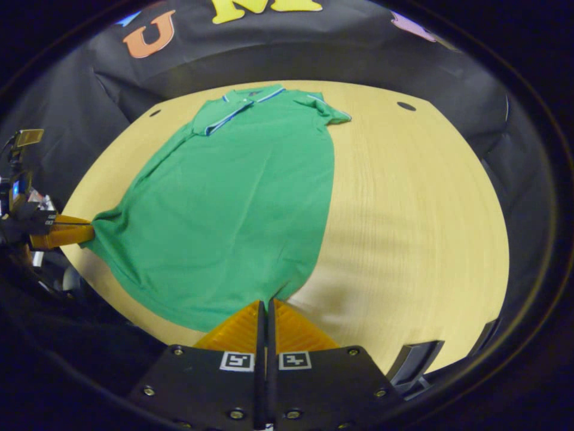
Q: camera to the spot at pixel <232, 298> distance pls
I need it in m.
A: Estimated at 0.17 m.
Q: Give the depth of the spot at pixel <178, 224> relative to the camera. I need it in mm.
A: Roughly 221 mm from the viewpoint.
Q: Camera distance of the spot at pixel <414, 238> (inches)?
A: About 7 in.
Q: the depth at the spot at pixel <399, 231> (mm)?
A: 195 mm from the camera.
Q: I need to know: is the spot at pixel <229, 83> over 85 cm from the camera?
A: no
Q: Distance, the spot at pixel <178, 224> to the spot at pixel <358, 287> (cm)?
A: approx 23 cm
